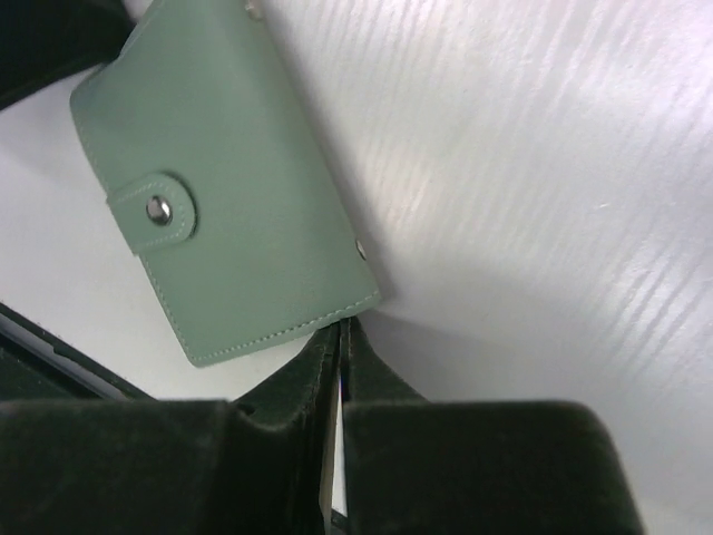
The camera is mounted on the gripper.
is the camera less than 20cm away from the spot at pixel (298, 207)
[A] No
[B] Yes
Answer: B
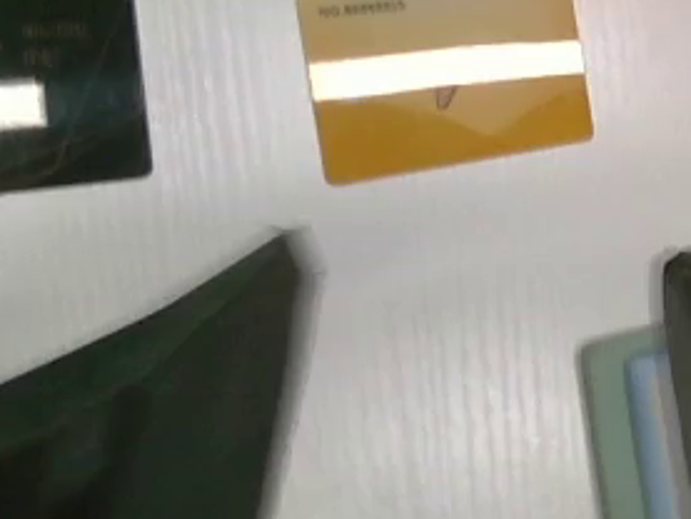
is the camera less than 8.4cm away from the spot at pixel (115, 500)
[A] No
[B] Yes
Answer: A
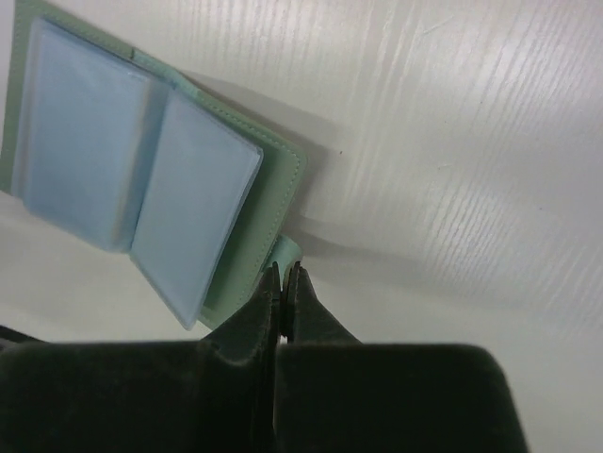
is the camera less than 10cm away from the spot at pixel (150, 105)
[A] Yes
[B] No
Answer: B
